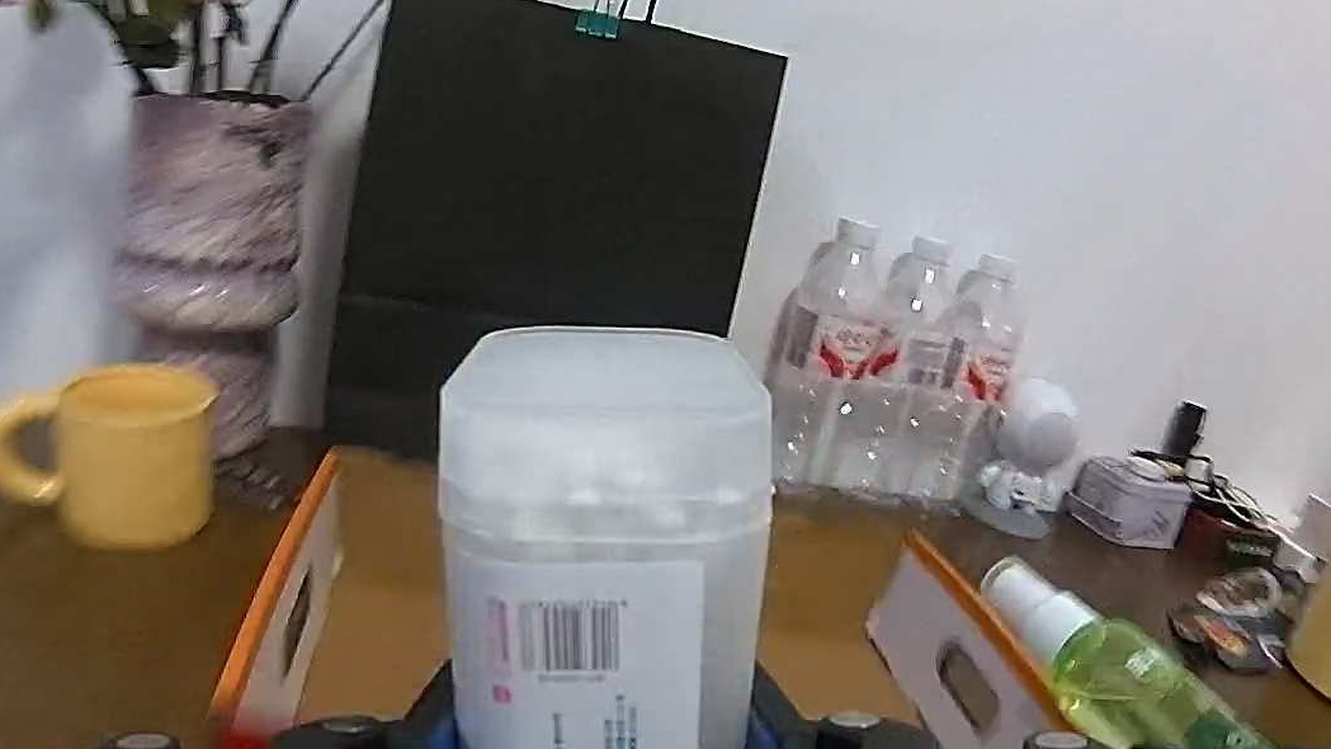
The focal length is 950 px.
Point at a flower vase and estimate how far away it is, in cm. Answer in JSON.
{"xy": [217, 168], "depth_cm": 53.1}
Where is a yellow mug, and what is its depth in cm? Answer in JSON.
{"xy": [132, 432], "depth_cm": 45.7}
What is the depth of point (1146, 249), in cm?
78.6
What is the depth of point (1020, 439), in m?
0.771
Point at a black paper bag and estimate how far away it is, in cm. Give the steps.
Position in the image: (548, 174)
Edges: (352, 205), (739, 277)
Apparent span = sqrt((739 - 352)^2 + (277 - 205)^2) = 394 px
True span ≈ 25.3 cm
Depth = focal length * true span / apparent span = 950 * 25.3 / 394 = 61.0 cm
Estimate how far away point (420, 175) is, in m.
0.564
